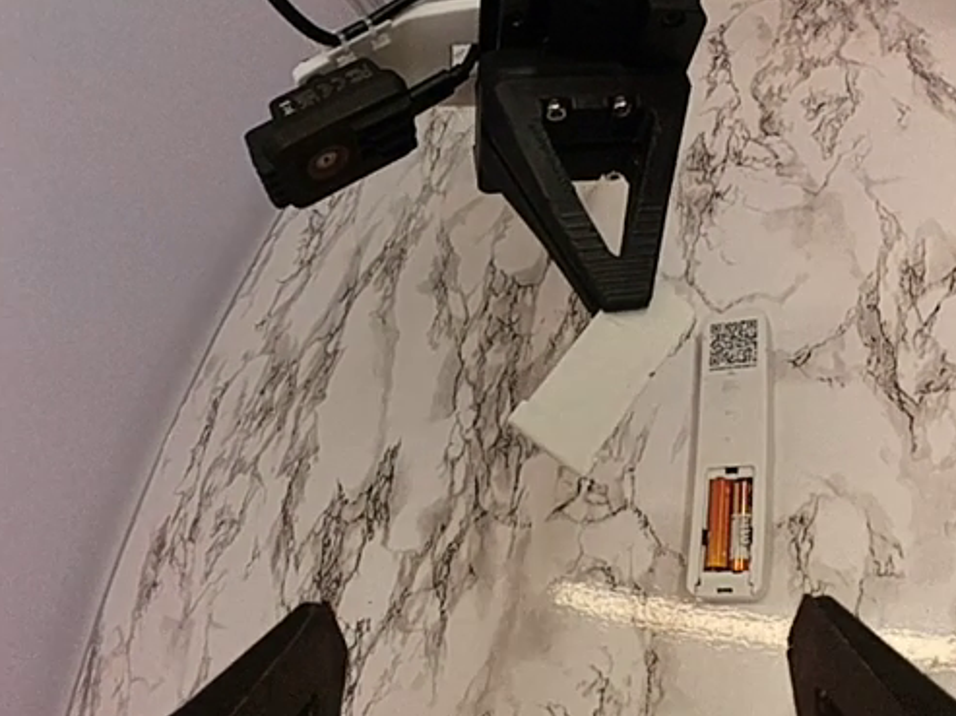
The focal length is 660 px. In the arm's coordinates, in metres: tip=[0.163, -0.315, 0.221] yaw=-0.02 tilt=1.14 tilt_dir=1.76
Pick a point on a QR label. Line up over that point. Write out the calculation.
QR label: pixel (733, 340)
Where the gripper would land: (774, 694)
Gap right in the image ≈ 0.008 m (measured in the arm's xy plane; from this camera angle, the point appears left of the landing spot)
Gap up in the image ≈ 0.175 m
Image right, in the arm's axes = (cos(yaw), sin(yaw)) = (cos(-0.02), sin(-0.02)) = (1.000, -0.020)
Image up, in the arm's axes = (-sin(yaw), cos(yaw)) = (0.020, 1.000)
Move = gap right × image right + gap up × image up = 0.008 × (1.000, -0.020) + 0.175 × (0.020, 1.000) = (0.011, 0.175) m
New position = tip + move = (0.163, -0.315) + (0.011, 0.175) = (0.174, -0.140) m
Distance to move = √(0.011² + 0.175²) = 0.175 m
Lined up to begin with (within 0.02 m)? 0.175 ≥ 0.02, so no
